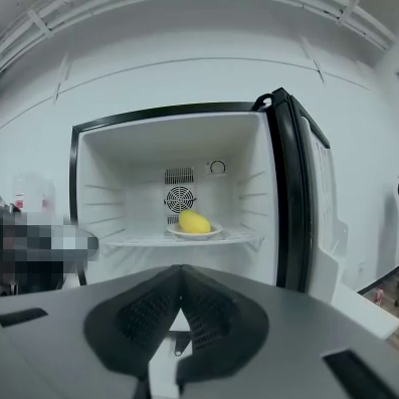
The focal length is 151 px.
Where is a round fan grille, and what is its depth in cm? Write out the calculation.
Pixel: (181, 199)
Edge pixels: (166, 206), (191, 192)
Apparent size = √((191 − 166)² + (206 − 192)²) = 29 px
Real size ≈ 8.3 cm
Distance = focal length × real size ÷ apparent size = 151 × 8.3 ÷ 29 = 43.2 cm
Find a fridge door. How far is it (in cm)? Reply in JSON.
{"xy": [300, 194], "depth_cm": 19.1}
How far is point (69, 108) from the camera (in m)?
0.993
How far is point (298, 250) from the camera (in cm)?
19.1
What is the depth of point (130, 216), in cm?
45.9
